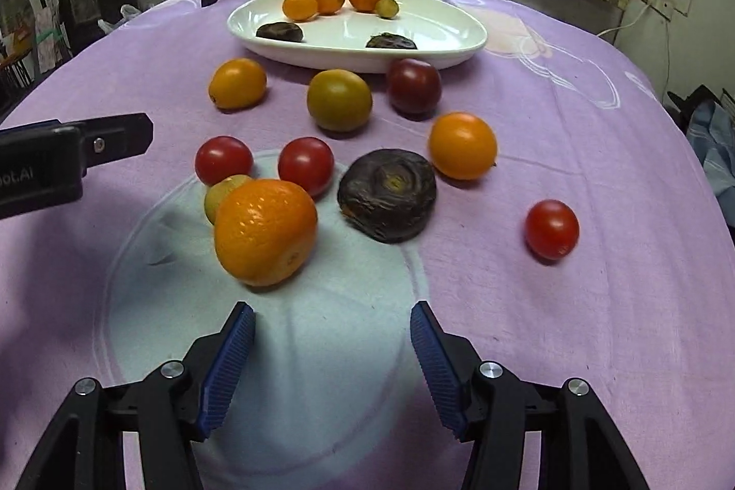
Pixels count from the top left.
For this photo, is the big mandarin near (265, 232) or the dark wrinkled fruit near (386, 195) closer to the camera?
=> The big mandarin
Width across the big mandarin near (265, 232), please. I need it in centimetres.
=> 3.9 centimetres
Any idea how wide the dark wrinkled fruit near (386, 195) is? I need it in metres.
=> 0.043 metres
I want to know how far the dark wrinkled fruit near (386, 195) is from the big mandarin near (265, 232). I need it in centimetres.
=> 5.6 centimetres
